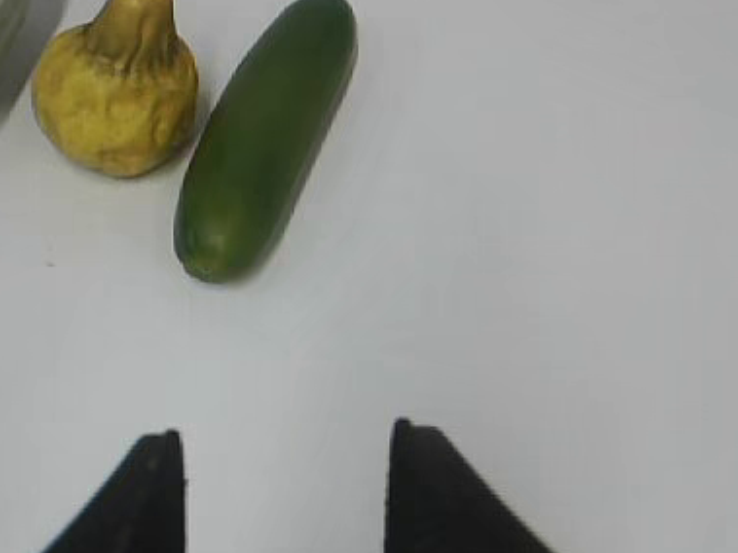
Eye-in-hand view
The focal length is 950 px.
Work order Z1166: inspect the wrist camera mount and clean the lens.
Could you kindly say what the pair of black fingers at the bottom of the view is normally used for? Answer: They are normally used for grasping and picking up objects.
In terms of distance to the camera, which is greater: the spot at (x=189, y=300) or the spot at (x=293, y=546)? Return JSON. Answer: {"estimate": "spot at (x=189, y=300)"}
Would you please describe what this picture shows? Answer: A long dark green vegetable resembling a cucumber lies beside a wrinkled yellow gourd-like object on a plain whitish surface.
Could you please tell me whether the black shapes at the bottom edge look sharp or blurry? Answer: They look blurry and out of focus.
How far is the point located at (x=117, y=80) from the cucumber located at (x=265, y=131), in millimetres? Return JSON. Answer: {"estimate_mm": 64}
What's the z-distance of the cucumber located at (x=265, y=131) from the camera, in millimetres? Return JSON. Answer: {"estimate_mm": 405}
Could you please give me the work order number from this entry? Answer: Z1166
